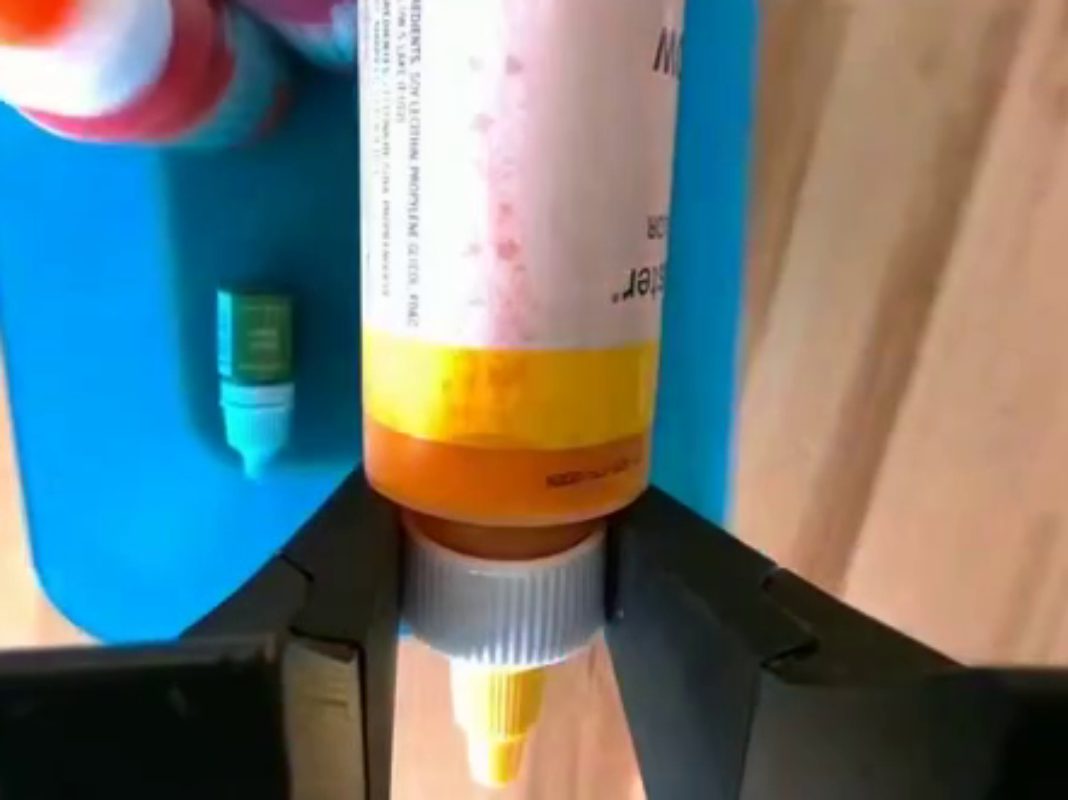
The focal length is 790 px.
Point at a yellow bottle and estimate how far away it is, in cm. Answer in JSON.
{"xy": [515, 18], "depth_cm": 7.0}
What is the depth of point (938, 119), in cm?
19.3
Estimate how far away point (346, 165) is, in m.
0.184
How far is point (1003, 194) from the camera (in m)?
0.198
